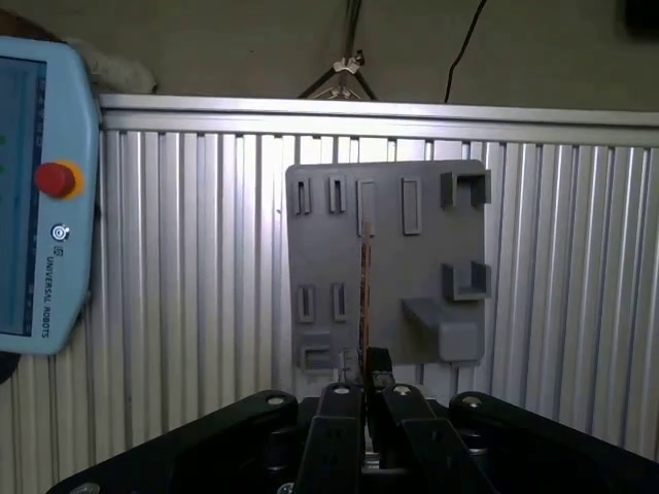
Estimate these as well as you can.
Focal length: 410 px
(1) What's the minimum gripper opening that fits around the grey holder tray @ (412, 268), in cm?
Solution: 20.2 cm
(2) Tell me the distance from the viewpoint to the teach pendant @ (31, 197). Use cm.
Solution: 37.9 cm
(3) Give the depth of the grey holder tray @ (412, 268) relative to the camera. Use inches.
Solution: 16.9 in
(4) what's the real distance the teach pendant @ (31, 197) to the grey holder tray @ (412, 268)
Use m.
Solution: 0.377 m
